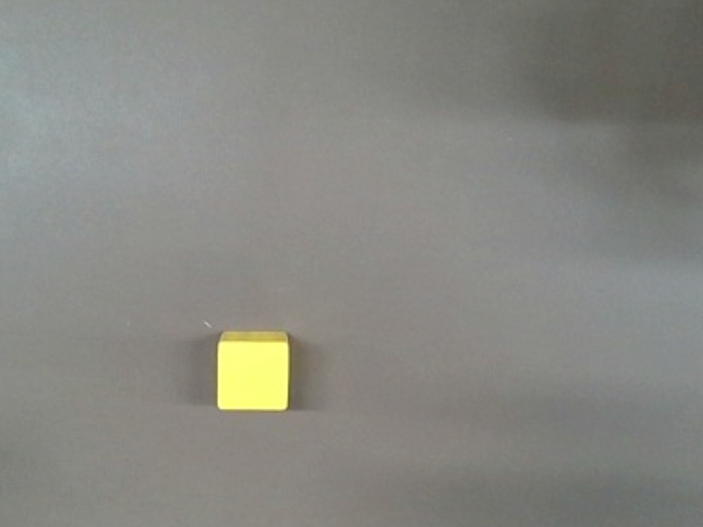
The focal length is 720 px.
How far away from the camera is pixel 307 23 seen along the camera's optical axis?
0.532m

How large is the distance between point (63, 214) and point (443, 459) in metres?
0.350

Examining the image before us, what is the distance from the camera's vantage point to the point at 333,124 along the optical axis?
0.538 metres

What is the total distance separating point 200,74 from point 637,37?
318 millimetres

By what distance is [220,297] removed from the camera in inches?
21.26

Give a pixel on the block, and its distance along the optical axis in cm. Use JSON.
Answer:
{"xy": [253, 371], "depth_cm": 49.5}

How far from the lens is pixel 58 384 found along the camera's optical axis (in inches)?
21.04

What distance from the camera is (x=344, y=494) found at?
558 millimetres

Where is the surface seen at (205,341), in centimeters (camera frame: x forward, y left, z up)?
(54.2, 11.3, -6.1)

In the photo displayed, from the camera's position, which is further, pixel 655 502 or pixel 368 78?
pixel 655 502

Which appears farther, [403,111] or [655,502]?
[655,502]

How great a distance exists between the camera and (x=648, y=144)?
55.7cm

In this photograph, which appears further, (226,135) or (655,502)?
(655,502)

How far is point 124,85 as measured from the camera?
0.524 m

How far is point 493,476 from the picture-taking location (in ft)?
1.859

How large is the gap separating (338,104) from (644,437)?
1.152ft

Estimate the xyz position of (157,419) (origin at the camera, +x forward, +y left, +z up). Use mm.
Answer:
(543, 153, -123)

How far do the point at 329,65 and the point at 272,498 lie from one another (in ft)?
1.101
